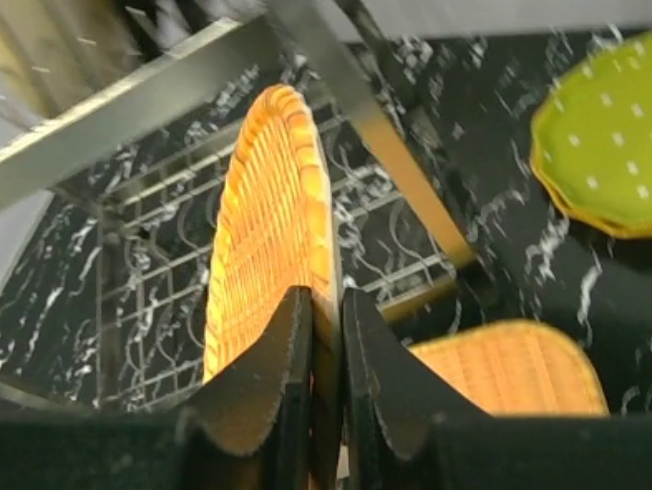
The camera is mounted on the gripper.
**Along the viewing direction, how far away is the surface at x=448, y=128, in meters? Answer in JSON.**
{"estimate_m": 0.678}

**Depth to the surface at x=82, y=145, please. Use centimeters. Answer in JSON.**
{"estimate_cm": 33.8}

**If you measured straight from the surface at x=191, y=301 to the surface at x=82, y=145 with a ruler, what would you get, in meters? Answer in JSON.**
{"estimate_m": 0.412}

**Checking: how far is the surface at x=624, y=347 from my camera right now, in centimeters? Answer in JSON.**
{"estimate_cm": 50.4}

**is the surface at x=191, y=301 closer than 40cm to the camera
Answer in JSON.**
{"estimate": false}

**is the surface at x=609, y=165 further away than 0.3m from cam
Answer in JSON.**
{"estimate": true}

